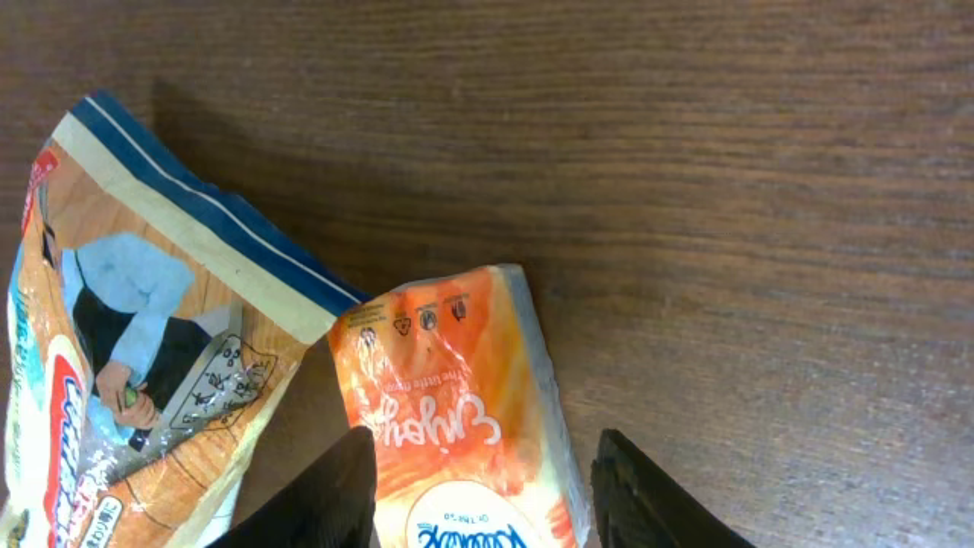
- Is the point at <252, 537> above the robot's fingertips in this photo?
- No.
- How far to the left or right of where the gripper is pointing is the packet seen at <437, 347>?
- 0.011 m to the left.
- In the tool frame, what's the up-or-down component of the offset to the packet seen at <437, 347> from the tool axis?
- 0.007 m up.
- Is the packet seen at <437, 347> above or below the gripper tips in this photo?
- Above.
